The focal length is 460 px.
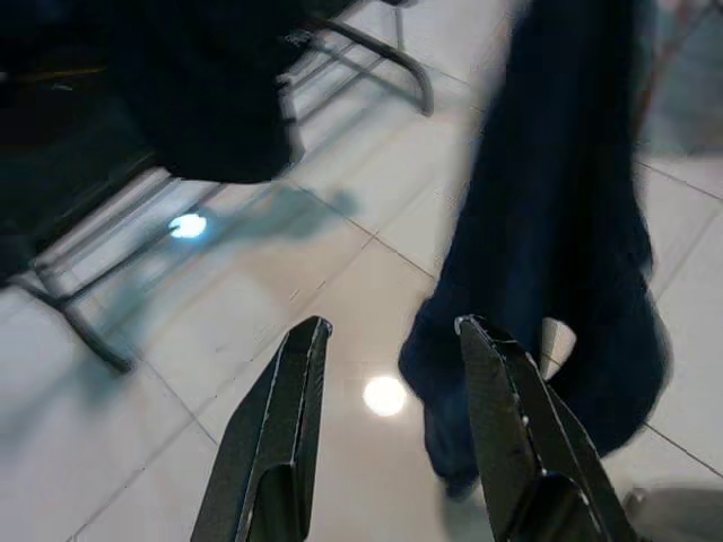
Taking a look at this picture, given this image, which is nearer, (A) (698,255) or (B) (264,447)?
(B) (264,447)

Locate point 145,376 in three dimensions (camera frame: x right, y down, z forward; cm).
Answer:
(-46.9, 22.4, 94.3)

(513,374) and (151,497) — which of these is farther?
(151,497)

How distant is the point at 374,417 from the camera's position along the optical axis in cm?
87.4

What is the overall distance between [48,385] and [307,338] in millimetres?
1111

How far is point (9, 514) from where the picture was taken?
0.850 m

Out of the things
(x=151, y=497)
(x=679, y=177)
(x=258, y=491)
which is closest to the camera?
(x=258, y=491)

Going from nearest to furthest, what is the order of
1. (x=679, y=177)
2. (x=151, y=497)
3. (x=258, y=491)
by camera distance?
(x=258, y=491), (x=151, y=497), (x=679, y=177)

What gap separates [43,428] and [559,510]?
3.693 feet

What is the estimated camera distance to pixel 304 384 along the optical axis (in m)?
0.080

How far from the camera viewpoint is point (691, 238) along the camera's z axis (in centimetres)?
100.5

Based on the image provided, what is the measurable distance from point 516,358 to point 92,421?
3.460 ft

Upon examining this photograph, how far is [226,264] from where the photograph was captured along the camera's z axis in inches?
41.35

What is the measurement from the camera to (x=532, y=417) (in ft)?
0.246

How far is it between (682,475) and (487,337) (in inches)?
37.32

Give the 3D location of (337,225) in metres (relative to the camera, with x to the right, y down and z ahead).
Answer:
(-0.078, -0.102, 1.078)

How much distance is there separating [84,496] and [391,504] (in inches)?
22.75

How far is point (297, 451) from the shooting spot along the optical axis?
2.74 inches

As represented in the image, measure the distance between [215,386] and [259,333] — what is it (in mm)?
136

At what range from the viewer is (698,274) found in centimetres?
96.6

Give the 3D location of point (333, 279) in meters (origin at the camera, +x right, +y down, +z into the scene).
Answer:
(-0.081, 0.024, 1.010)

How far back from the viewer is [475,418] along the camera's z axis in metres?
0.096
